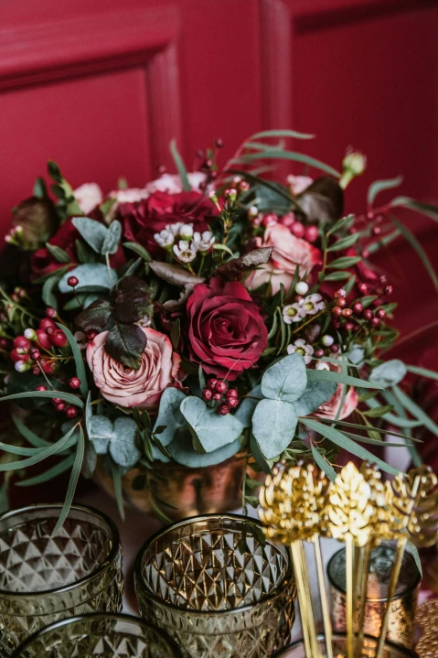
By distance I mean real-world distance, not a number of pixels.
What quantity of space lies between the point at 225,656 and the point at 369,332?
10.8 inches

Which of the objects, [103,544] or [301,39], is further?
[301,39]

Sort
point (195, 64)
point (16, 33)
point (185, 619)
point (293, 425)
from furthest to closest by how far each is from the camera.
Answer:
point (195, 64) > point (16, 33) > point (293, 425) > point (185, 619)

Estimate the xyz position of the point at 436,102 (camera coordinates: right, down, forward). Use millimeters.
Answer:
(406, -421, 1313)

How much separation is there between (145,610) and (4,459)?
0.77 feet

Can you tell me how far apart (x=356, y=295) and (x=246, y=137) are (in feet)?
1.46

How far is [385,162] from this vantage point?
1241 millimetres

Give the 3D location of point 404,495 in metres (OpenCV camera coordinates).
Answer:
(0.08, 0.07, 0.32)

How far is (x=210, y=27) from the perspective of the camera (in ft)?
2.86

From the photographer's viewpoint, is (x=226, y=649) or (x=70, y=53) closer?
(x=226, y=649)

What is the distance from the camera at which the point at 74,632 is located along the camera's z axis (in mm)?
396

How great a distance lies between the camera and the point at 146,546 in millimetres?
465

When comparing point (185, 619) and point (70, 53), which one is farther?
point (70, 53)

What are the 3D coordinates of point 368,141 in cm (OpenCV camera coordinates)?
(25, -32, 119)

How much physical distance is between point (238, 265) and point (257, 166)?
525mm

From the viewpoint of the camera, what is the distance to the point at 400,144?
1.26 m

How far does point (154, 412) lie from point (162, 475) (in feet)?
0.19

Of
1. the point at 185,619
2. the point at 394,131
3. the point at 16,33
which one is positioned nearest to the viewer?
the point at 185,619

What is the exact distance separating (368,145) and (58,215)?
72cm

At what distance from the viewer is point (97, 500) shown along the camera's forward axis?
75 cm

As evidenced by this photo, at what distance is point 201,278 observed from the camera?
1.74 ft

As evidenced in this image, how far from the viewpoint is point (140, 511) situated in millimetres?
607

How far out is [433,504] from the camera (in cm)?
32
